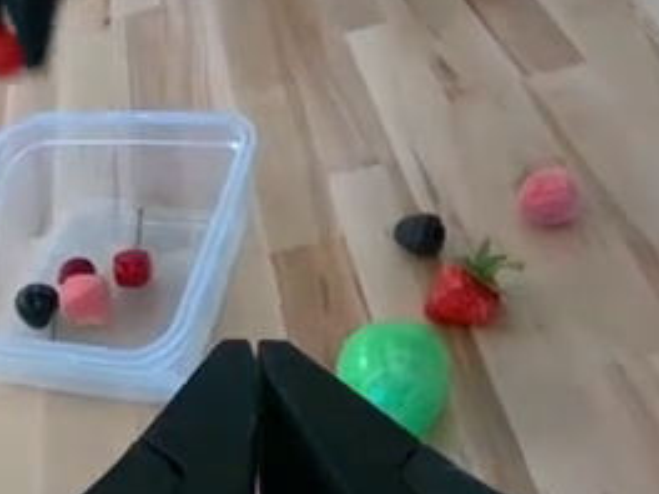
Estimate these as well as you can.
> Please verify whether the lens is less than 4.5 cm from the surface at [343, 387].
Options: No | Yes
No
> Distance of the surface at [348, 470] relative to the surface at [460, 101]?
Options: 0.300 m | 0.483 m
0.483 m
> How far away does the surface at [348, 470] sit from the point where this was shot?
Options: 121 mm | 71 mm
71 mm
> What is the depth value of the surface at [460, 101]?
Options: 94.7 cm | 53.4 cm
53.4 cm
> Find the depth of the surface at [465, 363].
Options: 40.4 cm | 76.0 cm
40.4 cm
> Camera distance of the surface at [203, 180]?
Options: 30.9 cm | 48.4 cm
48.4 cm
